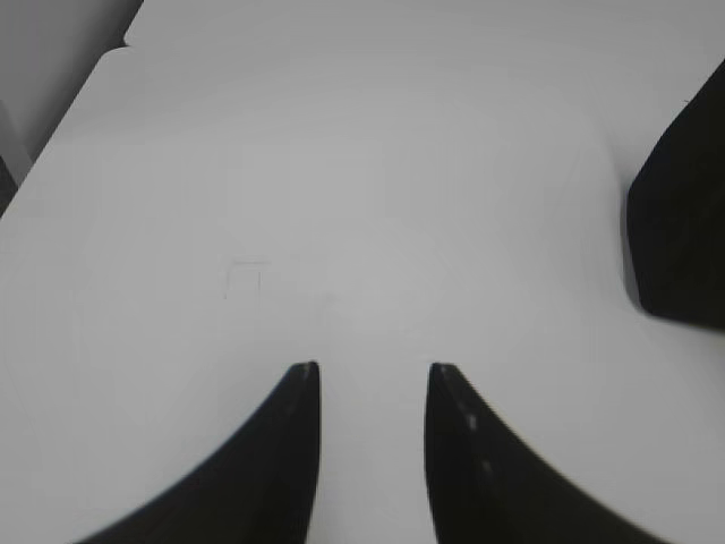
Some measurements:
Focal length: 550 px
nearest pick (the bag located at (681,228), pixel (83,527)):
pixel (83,527)
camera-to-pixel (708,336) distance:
15.1 inches
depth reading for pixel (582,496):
2.9 inches
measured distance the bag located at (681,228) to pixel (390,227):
8.1 inches
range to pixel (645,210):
16.8 inches
